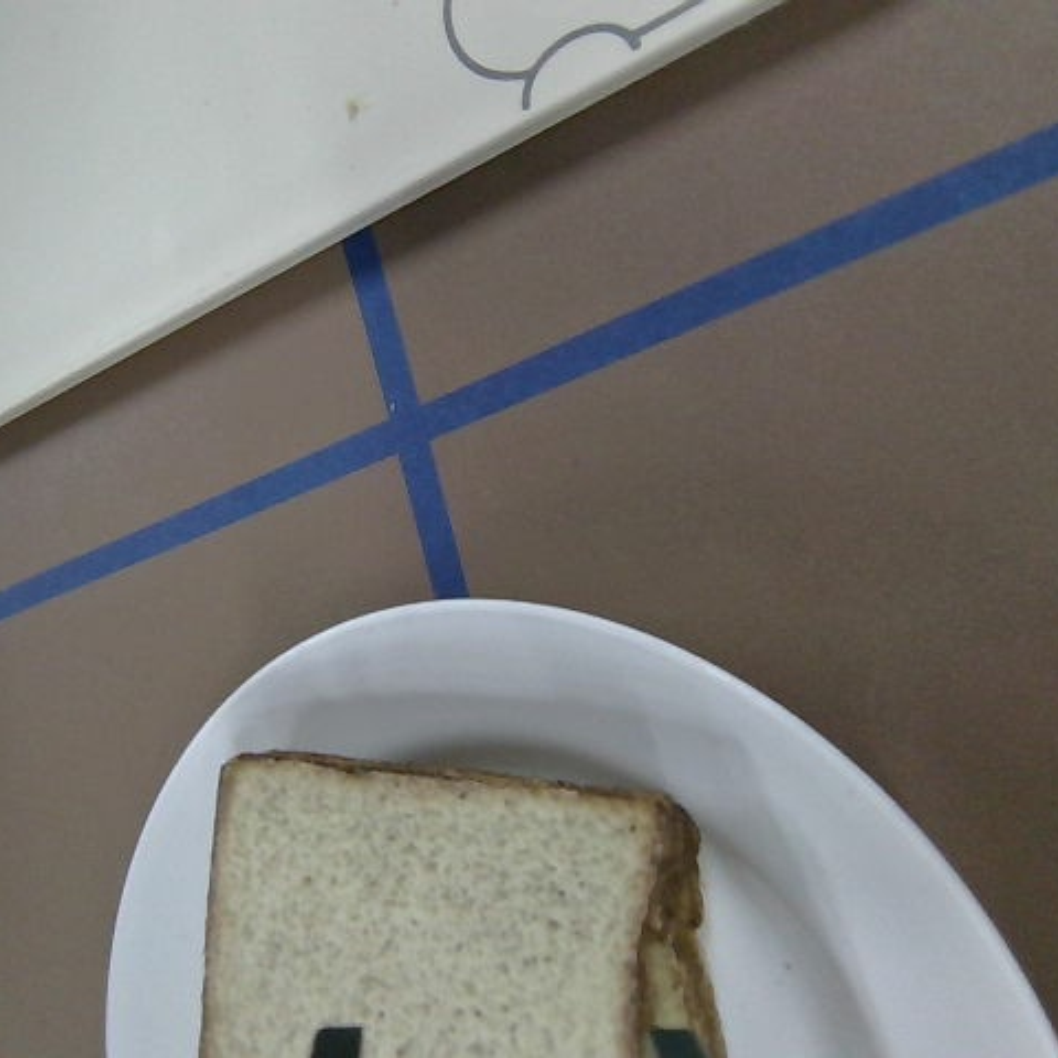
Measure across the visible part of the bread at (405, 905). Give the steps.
Physical span ≈ 11.2 cm
Edge pixels: (210, 905), (702, 905)
Apparent span = 702 − 210 = 492 px
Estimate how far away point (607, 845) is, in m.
0.19
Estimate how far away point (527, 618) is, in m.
0.22
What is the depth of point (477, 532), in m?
0.26
